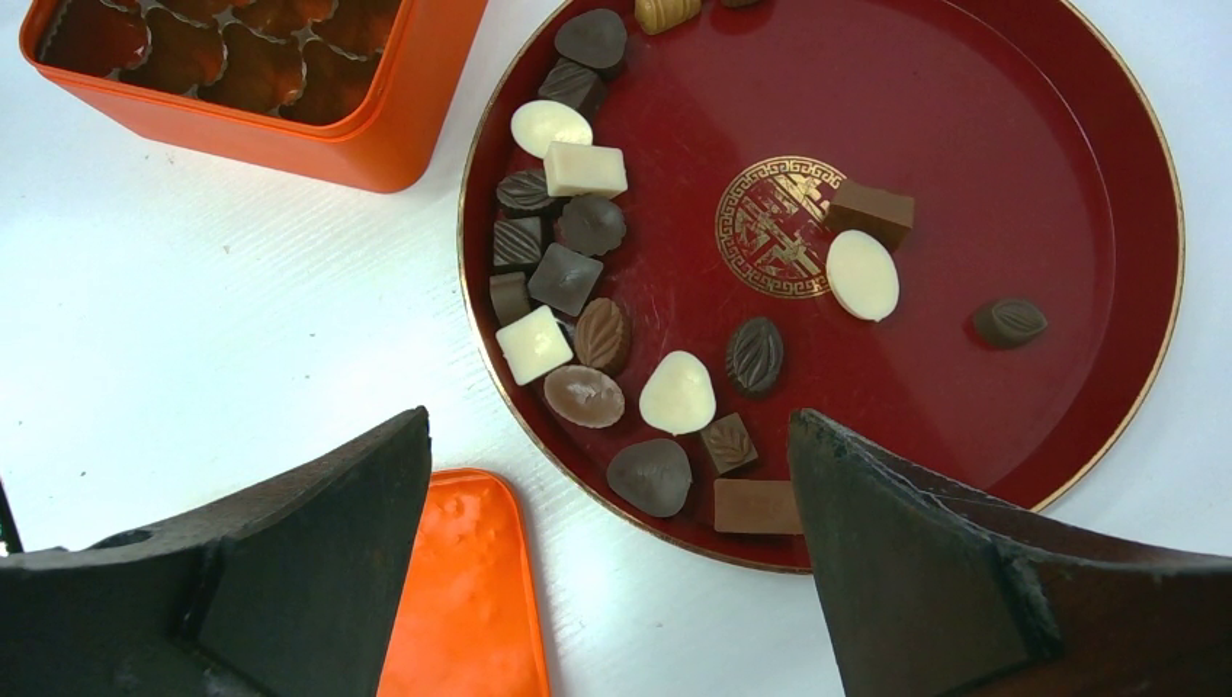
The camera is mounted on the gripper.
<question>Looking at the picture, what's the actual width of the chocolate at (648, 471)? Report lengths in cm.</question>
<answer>3.2</answer>
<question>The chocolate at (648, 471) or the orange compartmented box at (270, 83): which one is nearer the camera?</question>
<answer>chocolate</answer>
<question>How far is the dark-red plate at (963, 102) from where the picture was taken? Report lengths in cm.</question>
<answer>29.4</answer>
